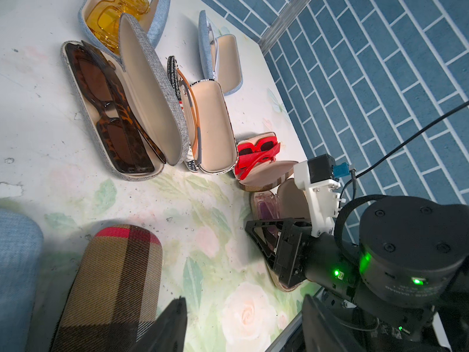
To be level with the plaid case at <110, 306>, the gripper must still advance 3 centimetres.
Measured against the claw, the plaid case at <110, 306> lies left.
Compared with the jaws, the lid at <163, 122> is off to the left.
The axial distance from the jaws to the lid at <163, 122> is 16 centimetres.
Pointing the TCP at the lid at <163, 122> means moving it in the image up.
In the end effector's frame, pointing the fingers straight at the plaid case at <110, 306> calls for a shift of 10 centimetres to the left and 5 centimetres down.
